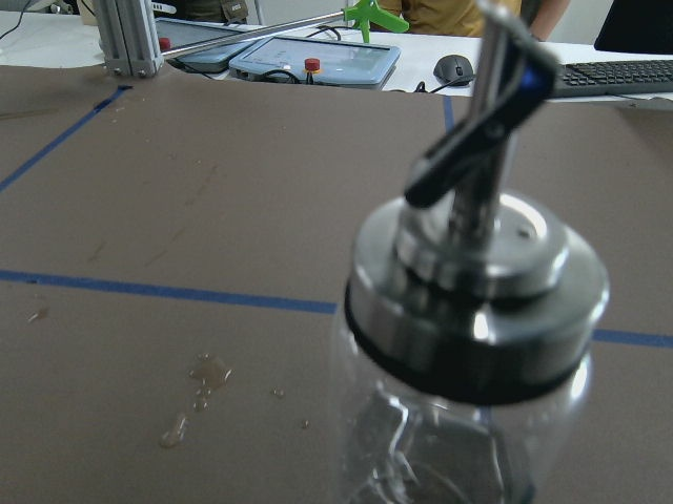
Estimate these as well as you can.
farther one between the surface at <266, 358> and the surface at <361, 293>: The surface at <266, 358>.
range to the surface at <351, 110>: 575 millimetres.
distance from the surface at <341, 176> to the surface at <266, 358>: 218 millimetres.
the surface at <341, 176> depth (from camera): 452 millimetres.
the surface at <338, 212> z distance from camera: 406 millimetres.
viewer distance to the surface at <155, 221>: 389 millimetres.
